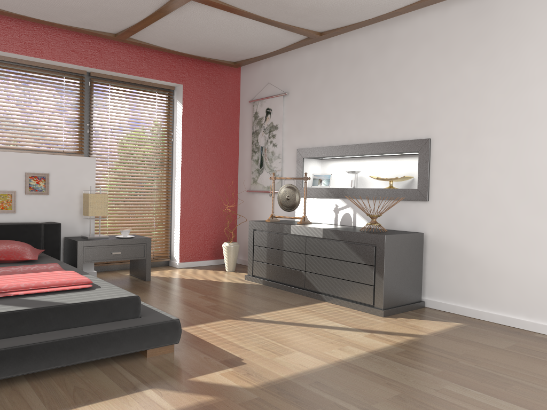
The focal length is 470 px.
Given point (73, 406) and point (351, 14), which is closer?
point (73, 406)

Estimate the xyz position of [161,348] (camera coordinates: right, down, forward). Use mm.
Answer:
(-612, 783, 2577)

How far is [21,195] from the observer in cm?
430

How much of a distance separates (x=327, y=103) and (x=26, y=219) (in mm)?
3052

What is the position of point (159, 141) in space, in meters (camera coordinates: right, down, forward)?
(-1.32, -0.74, 5.50)

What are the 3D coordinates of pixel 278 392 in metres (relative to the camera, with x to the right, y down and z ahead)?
(0.02, 0.84, 2.14)

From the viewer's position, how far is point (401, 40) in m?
4.06

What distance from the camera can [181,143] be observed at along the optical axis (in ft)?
17.8

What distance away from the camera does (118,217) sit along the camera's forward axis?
5.15 m

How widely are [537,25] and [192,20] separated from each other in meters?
2.65

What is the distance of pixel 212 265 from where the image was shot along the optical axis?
5.70 m

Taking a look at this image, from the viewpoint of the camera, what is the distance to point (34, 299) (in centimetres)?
248

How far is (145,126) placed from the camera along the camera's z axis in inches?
209

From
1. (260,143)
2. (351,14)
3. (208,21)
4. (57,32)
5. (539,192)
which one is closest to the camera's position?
(539,192)

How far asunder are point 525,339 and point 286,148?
9.95 feet

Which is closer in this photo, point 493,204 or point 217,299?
point 493,204

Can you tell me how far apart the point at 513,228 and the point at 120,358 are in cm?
271

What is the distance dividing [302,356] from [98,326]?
1098mm

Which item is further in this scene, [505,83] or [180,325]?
[505,83]

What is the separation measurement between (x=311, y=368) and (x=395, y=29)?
9.94 ft

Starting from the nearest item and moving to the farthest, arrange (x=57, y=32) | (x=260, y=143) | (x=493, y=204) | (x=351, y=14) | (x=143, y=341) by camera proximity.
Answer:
(x=143, y=341), (x=493, y=204), (x=351, y=14), (x=57, y=32), (x=260, y=143)

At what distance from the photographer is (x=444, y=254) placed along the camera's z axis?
12.3 feet

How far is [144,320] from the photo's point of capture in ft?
8.45
